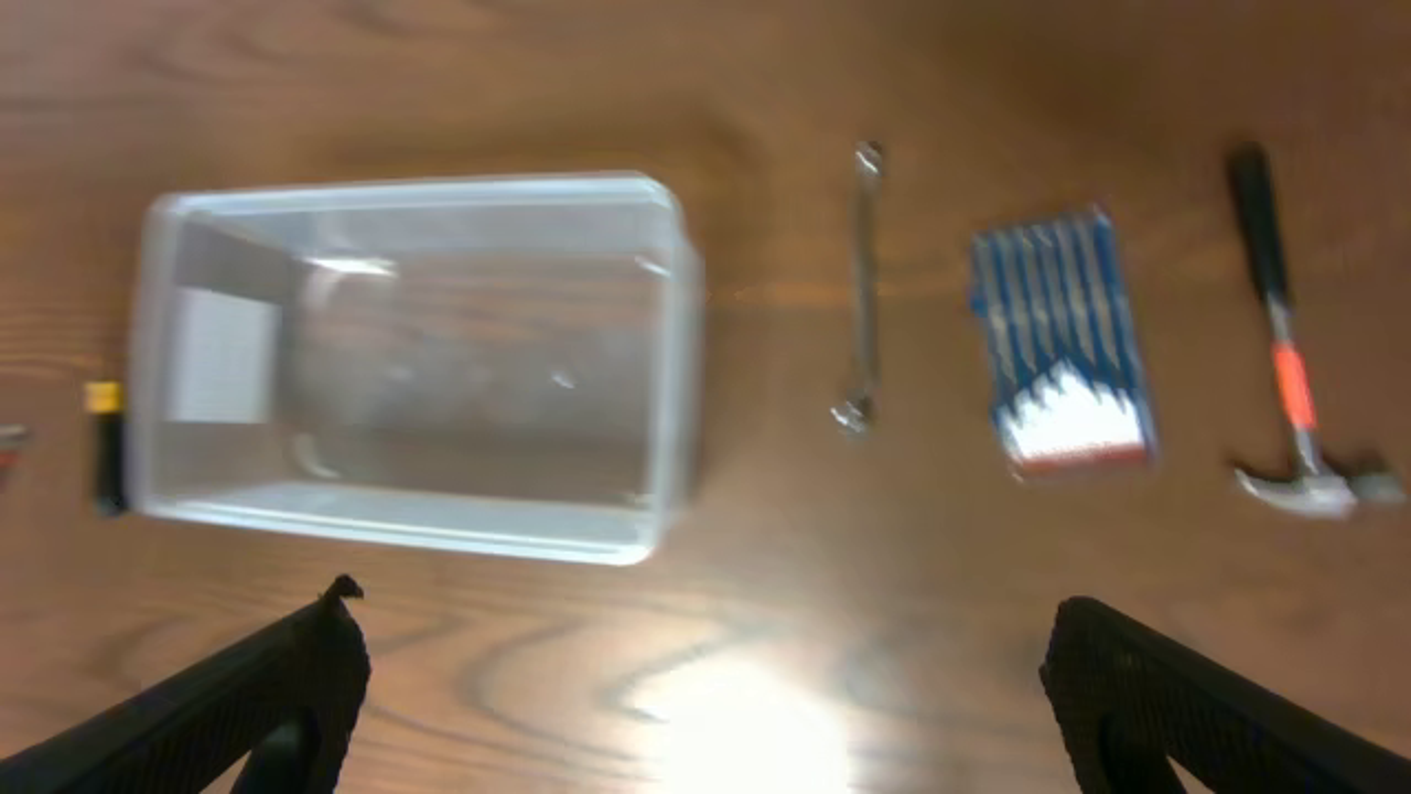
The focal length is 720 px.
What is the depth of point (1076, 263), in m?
0.375
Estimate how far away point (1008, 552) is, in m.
0.382
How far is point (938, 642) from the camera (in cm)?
38.8
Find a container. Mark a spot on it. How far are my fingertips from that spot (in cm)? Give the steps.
Where the fingertips would meet: pixel (697, 656), depth ≈ 9.5 cm
Container: pixel (413, 373), depth ≈ 47.9 cm
Ahead = object depth − fingertip depth = 47.9 − 9.5 = 38.4 cm
Right of the fingertips ≈ -19.1 cm
Down from the fingertips ≈ -4.8 cm
Total distance = √(ahead² + right² + down²) = √(38.4² + (-19.1)² + (-4.8)²) = 43.2 cm
